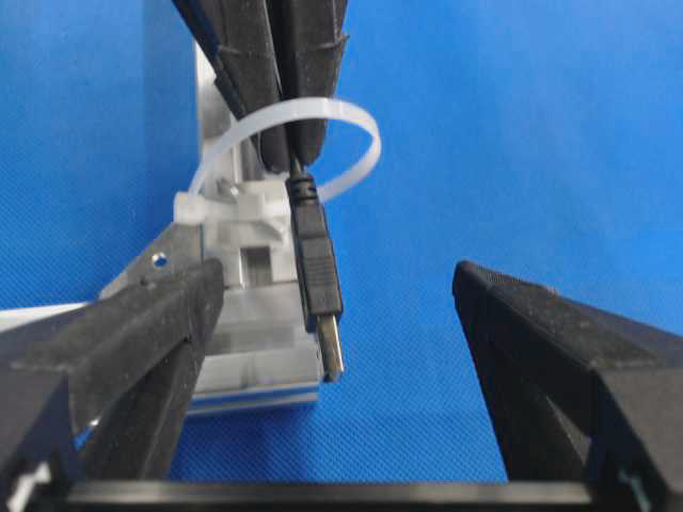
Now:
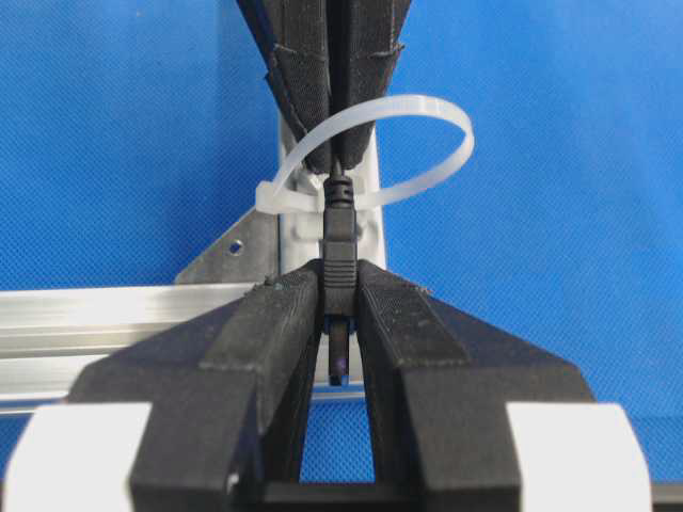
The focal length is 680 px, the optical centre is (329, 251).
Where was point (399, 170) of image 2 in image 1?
[329, 176]
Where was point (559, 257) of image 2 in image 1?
[490, 254]
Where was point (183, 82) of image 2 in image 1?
[111, 100]
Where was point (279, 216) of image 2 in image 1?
[200, 226]
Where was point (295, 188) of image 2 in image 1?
[215, 197]
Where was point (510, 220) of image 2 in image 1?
[440, 220]
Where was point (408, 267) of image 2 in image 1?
[339, 271]
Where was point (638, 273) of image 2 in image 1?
[568, 266]
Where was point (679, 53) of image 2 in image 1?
[602, 50]
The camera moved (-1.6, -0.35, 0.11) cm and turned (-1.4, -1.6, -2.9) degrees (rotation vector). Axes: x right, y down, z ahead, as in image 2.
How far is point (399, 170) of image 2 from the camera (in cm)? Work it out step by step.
In image 1: (329, 176)
Lens distortion: small
Without the rotation = (329, 176) rotated by (1.4, 1.6, 2.9) degrees = (352, 160)
Disparity in x = 352 − 399 = -47 px
Pixels from centre = 352 − 329 = 23 px
Depth = (focal length × move right − pixels from centre × move ahead) ÷ disparity = (680 × (-1.6) − 23 × 0.11) ÷ (-47) = (-1088 − 2.53) ÷ (-47) = -1090.53 ÷ (-47) = 23.2 cm
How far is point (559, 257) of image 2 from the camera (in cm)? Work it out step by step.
In image 1: (490, 254)
Lens distortion: small
Without the rotation = (490, 254) rotated by (1.4, 1.6, 2.9) degrees = (510, 246)
Disparity in x = 510 − 559 = -49 px
Pixels from centre = 510 − 329 = 181 px
Depth = (focal length × move right − pixels from centre × move ahead) ÷ disparity = (680 × (-1.6) − 181 × 0.11) ÷ (-49) = (-1088 − 19.91) ÷ (-49) = -1107.91 ÷ (-49) = 22.6 cm
